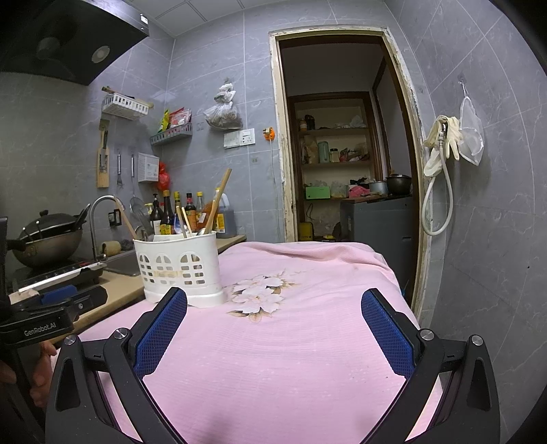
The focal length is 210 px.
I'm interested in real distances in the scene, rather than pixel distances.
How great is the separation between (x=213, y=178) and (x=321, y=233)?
144.8 centimetres

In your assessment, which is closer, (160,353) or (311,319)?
(160,353)

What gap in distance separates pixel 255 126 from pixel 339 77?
5.419ft

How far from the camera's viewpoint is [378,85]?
58.78 inches

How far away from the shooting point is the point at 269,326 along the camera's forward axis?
272 millimetres

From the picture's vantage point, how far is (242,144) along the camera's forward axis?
3.285 feet

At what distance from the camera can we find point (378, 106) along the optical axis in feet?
5.55

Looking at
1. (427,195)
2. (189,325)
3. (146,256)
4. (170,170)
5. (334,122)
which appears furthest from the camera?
(334,122)

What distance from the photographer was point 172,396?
0.13 meters

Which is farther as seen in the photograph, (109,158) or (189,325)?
(109,158)

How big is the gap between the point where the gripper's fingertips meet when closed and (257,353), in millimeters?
139

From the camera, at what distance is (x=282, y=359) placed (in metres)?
0.20

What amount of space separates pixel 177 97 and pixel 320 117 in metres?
1.60

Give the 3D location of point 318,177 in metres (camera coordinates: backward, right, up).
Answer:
(-2.197, 0.506, 0.546)

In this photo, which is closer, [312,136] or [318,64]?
[318,64]

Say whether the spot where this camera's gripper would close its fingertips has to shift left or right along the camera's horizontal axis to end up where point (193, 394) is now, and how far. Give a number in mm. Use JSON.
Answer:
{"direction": "left", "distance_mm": 75}

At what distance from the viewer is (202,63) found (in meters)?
0.99

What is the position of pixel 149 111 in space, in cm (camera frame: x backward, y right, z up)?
(-97.8, -74.1, 70.9)

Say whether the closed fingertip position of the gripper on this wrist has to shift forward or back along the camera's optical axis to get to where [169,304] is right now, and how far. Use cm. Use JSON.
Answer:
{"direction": "back", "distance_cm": 4.0}

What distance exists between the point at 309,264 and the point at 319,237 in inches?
65.93

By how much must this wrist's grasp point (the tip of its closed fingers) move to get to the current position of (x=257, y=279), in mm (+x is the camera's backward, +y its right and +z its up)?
(-326, -31, -78)

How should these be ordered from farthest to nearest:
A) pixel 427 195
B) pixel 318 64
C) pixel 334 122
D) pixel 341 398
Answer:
pixel 334 122 > pixel 318 64 > pixel 427 195 > pixel 341 398

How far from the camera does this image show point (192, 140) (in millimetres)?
1072

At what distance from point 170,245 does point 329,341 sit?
0.28m

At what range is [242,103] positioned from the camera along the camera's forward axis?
974mm

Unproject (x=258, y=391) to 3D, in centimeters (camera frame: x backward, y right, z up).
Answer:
(-15.2, -1.2, -15.3)

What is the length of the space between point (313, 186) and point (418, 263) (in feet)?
4.51
